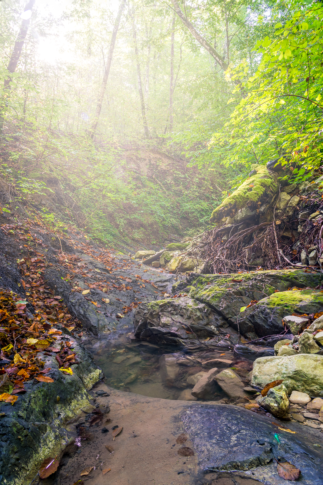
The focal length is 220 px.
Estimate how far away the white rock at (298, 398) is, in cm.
224.4
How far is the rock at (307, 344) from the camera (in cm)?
280.1
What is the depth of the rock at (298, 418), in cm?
205.7
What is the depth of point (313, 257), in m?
4.988
